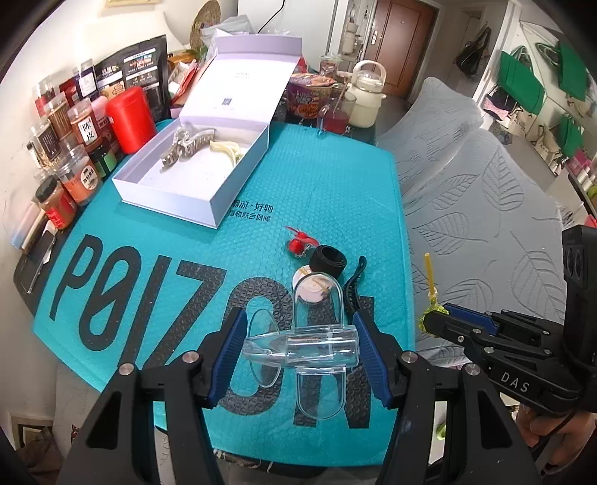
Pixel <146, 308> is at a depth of 0.249 m.
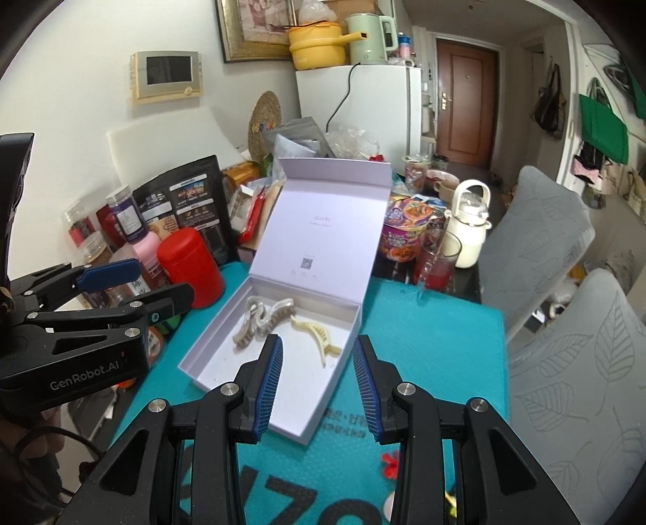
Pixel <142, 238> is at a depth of 0.422 m.
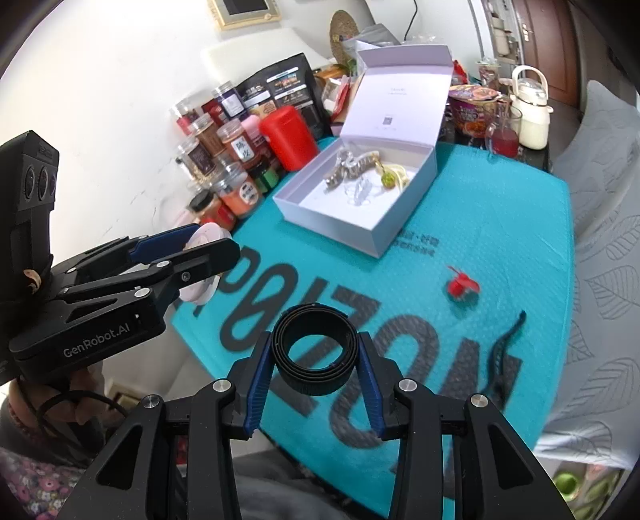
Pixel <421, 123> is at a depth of 0.364 m.
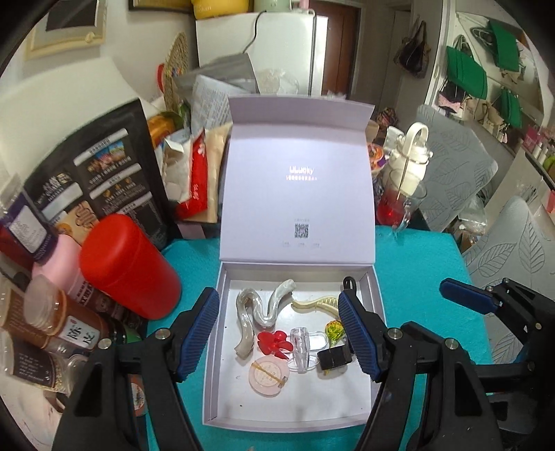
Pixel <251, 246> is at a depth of 0.289 m.
